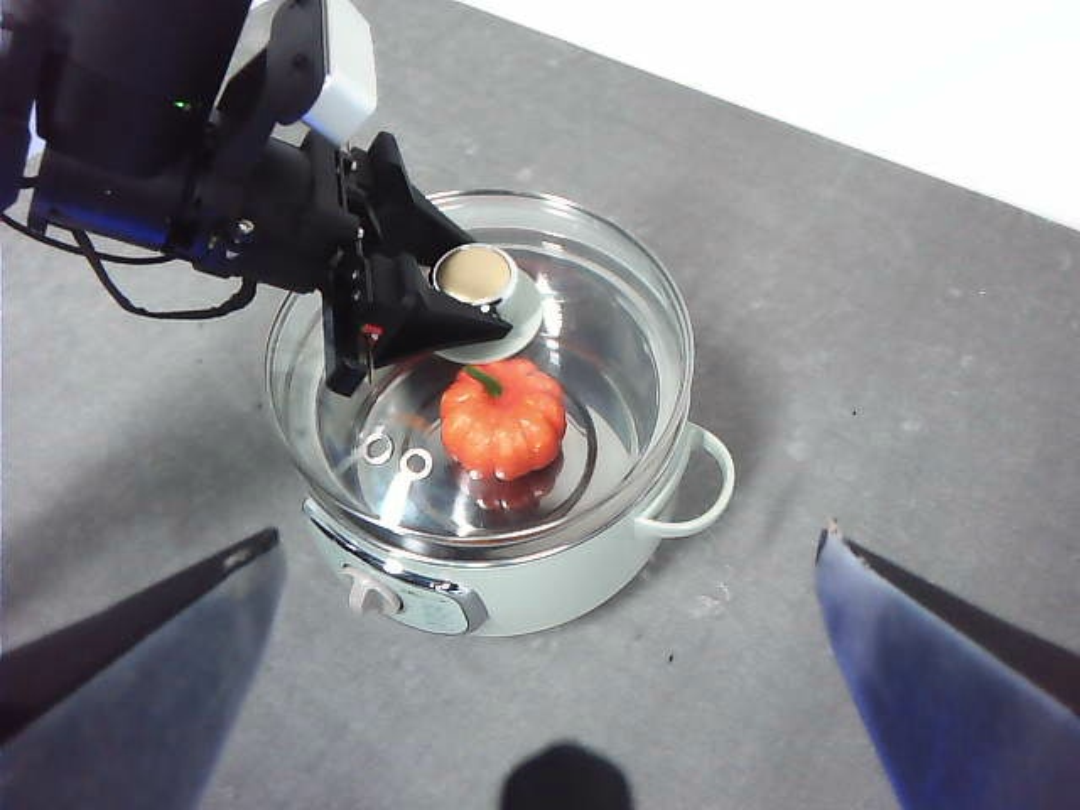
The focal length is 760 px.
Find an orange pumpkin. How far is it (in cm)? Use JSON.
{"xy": [502, 417], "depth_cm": 45.8}
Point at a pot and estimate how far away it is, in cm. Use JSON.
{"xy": [508, 583], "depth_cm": 39.4}
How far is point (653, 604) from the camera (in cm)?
50.4
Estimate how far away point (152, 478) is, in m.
0.56
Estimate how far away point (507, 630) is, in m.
0.45
